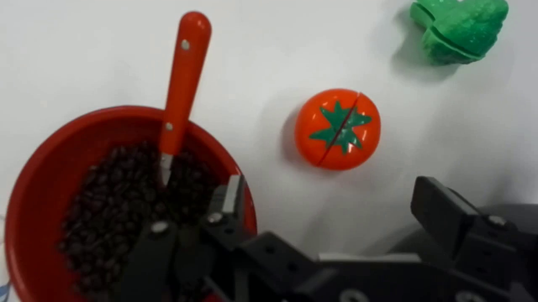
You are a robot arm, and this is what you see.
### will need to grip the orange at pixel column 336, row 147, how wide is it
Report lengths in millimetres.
57 millimetres wide.

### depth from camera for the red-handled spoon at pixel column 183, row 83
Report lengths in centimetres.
Depth: 17.3 centimetres.

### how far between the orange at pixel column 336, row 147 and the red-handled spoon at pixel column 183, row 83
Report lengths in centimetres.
That's roughly 10.1 centimetres.

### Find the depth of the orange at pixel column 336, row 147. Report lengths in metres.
Maybe 0.197 metres.

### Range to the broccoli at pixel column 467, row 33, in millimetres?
Maybe 195 millimetres.

